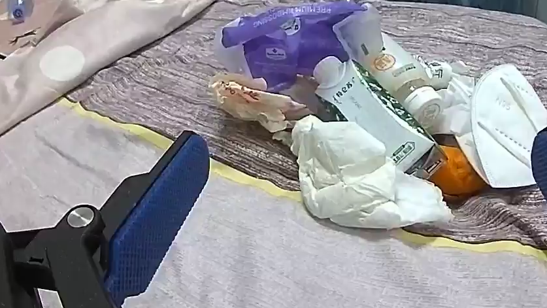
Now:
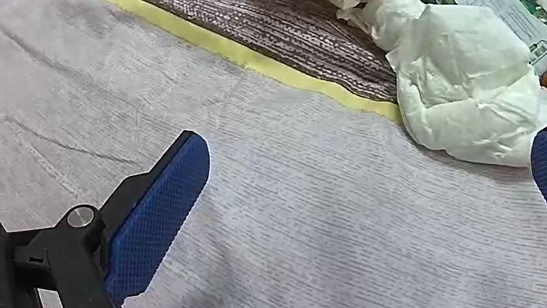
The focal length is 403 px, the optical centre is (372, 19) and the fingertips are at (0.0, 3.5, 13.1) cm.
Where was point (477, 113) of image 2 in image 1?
[343, 191]
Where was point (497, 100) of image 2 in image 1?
[360, 182]
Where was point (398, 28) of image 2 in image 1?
[299, 141]
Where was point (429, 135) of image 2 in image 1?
[317, 208]
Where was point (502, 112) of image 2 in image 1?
[361, 189]
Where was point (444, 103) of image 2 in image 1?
[326, 187]
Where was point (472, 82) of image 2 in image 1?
[342, 171]
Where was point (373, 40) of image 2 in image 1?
[292, 152]
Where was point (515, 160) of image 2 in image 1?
[376, 223]
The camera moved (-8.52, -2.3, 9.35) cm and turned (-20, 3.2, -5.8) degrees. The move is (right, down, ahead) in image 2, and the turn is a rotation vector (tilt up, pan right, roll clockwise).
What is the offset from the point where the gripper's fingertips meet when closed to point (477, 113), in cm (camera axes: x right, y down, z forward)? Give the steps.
Match in image 1: (343, 191)
Lens distortion: significant, but it mostly cancels in the depth
With the camera's turn undone = (343, 191) rotated by (20, -3.2, 5.8) degrees = (314, 37)
Shift in x = 314 - 477 = -163 px
Pixels from centre = 314 - 372 = -58 px
Depth = (focal length × move right - pixels from centre × move ahead) / shift = (403 × (-8.52) - (-58) × 9.35) / (-163) = (-3433.56 - (-542.3)) / (-163) = -2891.26 / (-163) = 17.7 cm
Right of the camera ≈ 4.8 cm
Down from the camera ≈ 4.3 cm
From the fingertips = (right, down, depth) - fingertips = (4.8, 4.3, 17.7) - (0.0, 3.5, 13.1) = (4.8, 0.8, 4.6) cm
Is that point where the fingertips would close? no
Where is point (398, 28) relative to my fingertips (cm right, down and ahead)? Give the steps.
Match in image 1: (299, 141)
Lens distortion: small
With the camera's turn undone = (299, 141) rotated by (20, -3.2, 5.8) degrees = (274, -11)
Shift in x = 274 - 398 = -124 px
Pixels from centre = 274 - 372 = -98 px
Depth = (focal length × move right - pixels from centre × move ahead) / shift = (403 × (-8.52) - (-98) × 9.35) / (-124) = (-3433.56 - (-916.3)) / (-124) = -2517.26 / (-124) = 20.3 cm
Right of the camera = (x - centre x) × depth / focal length = (398 - 372) × 20.3 / 403 = 1.3 cm
Down from the camera = (y - centre y) × depth / focal length = (28 - 19) × 20.3 / 403 = 0.5 cm
From the fingertips = (right, down, depth) - fingertips = (1.3, 0.5, 20.3) - (0.0, 3.5, 13.1) = (1.3, -3.0, 7.2) cm
Is that point where the fingertips would close? no
